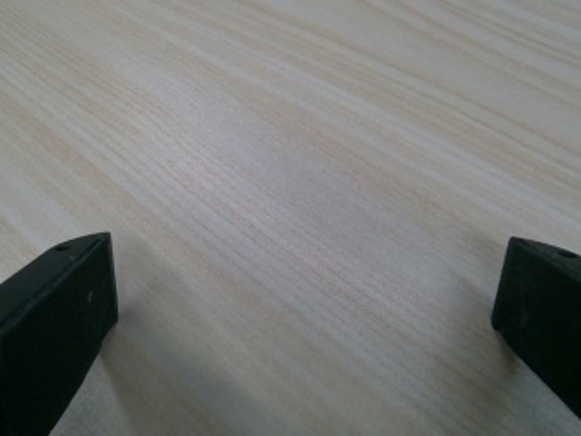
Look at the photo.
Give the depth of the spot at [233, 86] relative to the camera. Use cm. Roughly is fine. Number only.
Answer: 13
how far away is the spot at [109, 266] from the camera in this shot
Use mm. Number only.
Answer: 77
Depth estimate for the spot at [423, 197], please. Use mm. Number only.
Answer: 116
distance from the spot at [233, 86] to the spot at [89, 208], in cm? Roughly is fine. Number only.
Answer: 6
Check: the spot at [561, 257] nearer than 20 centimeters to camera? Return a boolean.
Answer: true
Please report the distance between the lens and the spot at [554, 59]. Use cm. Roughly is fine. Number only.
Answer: 14
